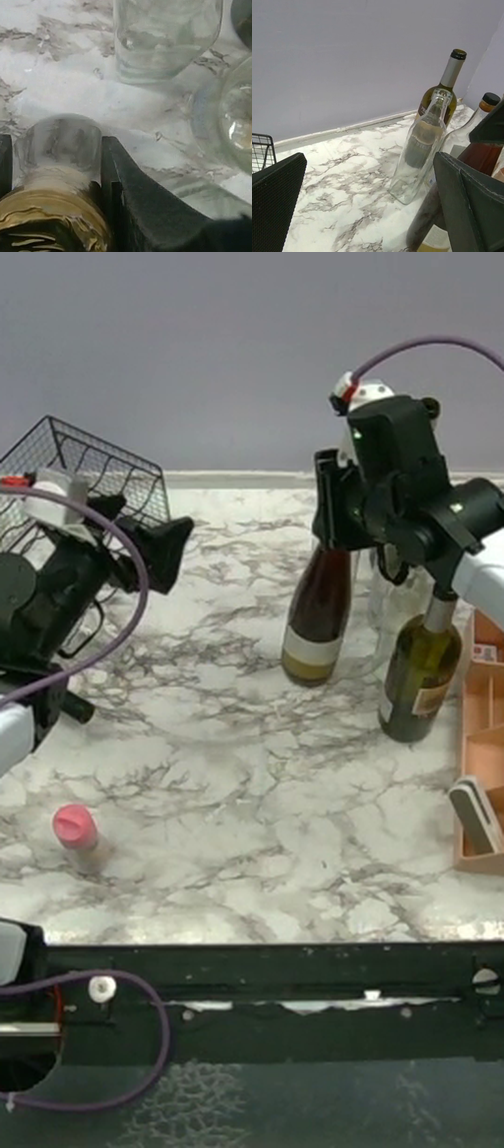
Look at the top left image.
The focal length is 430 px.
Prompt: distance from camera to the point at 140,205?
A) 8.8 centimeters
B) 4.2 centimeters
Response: A

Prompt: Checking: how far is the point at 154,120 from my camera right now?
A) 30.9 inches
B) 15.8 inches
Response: B

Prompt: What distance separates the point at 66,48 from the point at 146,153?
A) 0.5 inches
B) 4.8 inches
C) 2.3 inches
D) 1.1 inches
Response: B

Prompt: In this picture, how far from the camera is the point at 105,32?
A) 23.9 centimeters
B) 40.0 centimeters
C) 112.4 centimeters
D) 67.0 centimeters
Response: B

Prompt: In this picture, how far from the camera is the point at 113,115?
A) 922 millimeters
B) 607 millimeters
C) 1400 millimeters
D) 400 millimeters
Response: D

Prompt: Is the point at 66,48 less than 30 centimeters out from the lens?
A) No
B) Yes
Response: A

